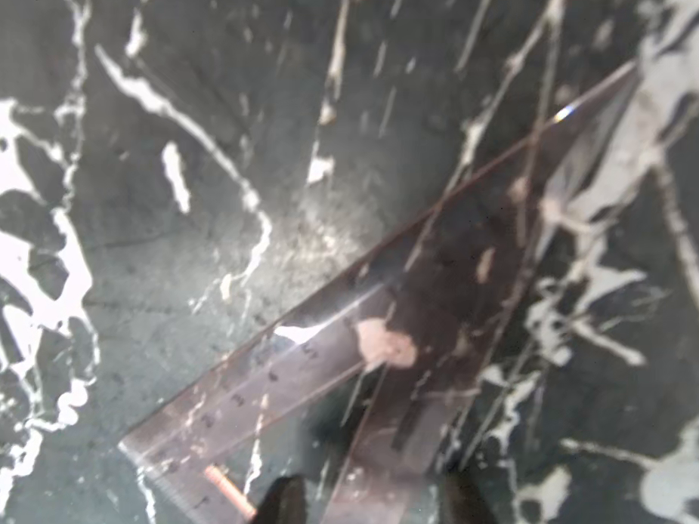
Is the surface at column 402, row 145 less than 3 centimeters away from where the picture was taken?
nope

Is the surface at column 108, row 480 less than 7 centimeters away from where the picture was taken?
nope

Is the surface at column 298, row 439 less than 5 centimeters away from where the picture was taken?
nope

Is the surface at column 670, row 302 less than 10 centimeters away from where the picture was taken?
yep

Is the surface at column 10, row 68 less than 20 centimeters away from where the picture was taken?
yep

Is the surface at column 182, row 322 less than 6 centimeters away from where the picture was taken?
nope

